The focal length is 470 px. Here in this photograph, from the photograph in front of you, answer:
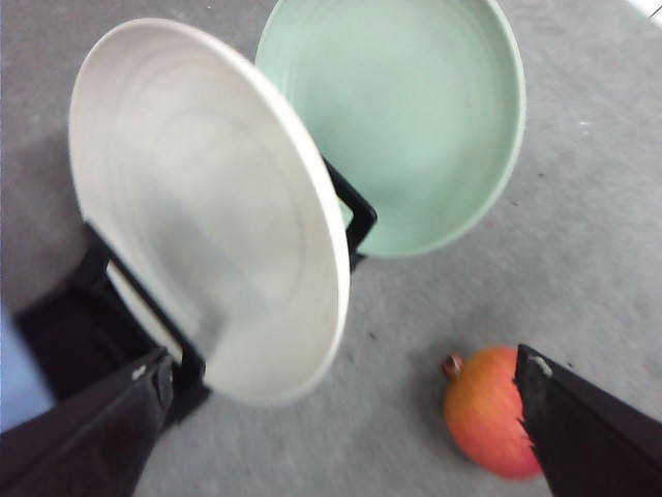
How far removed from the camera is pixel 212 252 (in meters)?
0.290

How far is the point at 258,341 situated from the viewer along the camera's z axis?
0.934 ft

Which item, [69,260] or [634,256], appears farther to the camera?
[634,256]

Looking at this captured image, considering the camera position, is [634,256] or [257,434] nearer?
[257,434]

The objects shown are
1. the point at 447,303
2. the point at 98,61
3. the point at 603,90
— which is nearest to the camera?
the point at 98,61

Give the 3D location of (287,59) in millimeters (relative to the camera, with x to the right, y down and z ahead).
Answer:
(-44, -143, 358)

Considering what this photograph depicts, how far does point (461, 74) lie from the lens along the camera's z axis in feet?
0.997

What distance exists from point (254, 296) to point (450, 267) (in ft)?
0.636

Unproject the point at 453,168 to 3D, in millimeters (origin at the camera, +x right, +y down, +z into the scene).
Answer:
(75, -55, 323)

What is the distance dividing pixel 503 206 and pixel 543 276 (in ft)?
0.248

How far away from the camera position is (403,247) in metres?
0.347

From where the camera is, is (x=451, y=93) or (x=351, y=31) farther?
(x=351, y=31)

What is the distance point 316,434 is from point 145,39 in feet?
0.849

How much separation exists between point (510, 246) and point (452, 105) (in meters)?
0.171

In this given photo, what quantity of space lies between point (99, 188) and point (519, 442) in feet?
1.009

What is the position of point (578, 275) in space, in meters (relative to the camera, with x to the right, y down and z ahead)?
(0.216, 0.026, 0.436)

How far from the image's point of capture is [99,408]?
91 millimetres

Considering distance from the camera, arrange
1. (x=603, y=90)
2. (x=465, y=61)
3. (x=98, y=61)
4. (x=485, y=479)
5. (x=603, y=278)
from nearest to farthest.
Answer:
1. (x=98, y=61)
2. (x=465, y=61)
3. (x=485, y=479)
4. (x=603, y=278)
5. (x=603, y=90)

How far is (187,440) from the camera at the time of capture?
30.7 cm

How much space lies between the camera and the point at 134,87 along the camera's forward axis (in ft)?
0.853

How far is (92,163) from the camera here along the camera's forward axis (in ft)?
0.980

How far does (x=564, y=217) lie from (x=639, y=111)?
0.696 feet

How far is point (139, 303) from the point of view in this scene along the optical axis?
1.017 feet
